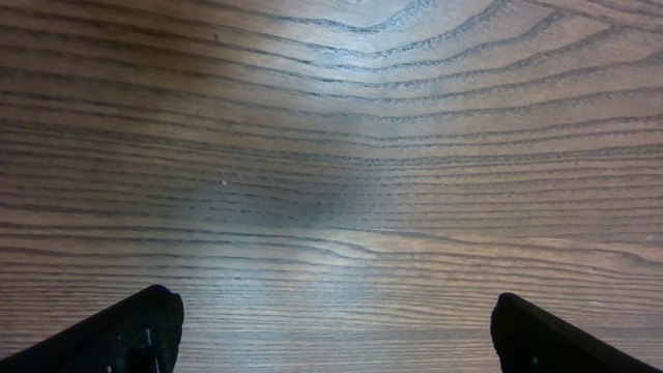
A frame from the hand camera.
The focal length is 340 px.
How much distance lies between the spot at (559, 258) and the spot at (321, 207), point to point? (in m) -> Approximately 0.16 m
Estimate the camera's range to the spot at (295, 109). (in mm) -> Approximately 151 mm
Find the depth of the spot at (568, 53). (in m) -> Approximately 0.16 m
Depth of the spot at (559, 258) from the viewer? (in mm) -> Approximately 216 mm
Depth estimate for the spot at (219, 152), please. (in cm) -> Approximately 15 cm
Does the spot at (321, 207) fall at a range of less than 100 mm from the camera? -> No
